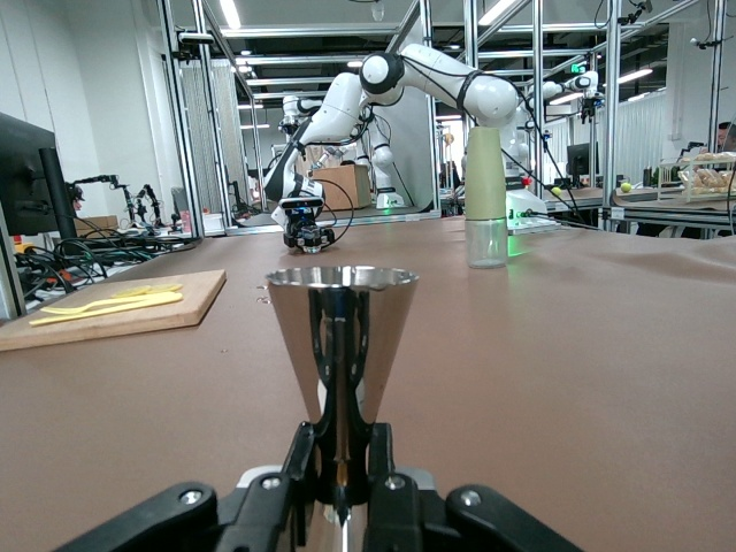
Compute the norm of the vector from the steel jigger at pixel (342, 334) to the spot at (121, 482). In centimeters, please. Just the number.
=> 20.5
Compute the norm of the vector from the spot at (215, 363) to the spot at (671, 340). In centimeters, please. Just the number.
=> 40.5
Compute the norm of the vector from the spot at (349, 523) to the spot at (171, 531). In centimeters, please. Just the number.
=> 5.0
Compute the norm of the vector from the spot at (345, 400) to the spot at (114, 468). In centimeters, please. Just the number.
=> 21.0
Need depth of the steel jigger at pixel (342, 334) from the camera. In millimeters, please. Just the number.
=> 118
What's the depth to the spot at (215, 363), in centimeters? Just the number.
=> 41.2
